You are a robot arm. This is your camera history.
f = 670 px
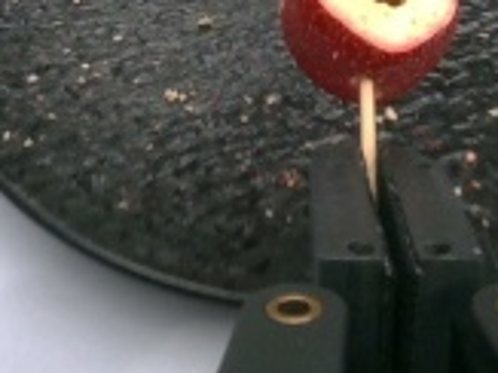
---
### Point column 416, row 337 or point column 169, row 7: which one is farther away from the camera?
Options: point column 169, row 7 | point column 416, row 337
point column 169, row 7

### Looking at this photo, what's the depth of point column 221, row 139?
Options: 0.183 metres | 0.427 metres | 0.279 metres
0.183 metres

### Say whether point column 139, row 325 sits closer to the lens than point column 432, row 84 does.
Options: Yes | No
Yes

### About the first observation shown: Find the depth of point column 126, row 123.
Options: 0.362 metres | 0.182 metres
0.182 metres

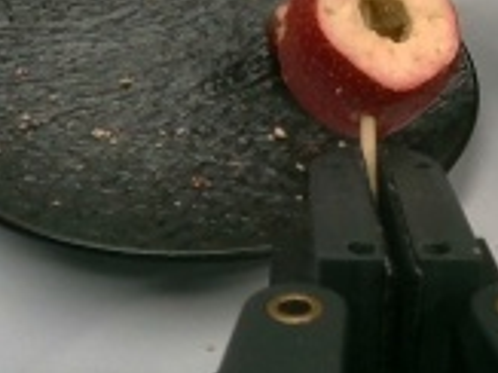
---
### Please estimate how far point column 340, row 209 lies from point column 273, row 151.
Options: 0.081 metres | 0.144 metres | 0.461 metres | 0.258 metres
0.144 metres

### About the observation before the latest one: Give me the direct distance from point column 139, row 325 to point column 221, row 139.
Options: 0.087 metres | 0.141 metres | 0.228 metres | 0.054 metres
0.054 metres

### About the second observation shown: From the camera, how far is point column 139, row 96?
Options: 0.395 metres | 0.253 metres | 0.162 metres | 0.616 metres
0.253 metres

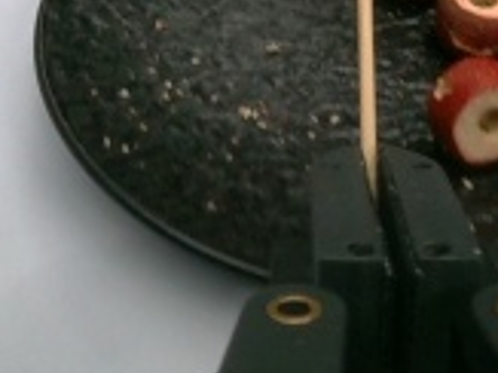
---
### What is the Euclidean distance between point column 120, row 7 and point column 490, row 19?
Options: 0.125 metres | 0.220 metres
0.125 metres

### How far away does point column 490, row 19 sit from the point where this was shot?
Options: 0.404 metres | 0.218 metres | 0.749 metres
0.218 metres

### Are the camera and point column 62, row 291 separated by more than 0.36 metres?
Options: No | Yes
No

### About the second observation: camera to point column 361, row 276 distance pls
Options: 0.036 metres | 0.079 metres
0.079 metres

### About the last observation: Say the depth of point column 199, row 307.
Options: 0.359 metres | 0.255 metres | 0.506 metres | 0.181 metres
0.181 metres

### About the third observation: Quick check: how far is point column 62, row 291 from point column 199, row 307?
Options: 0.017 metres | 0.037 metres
0.037 metres

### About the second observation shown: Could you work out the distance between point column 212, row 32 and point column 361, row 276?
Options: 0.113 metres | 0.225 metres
0.225 metres

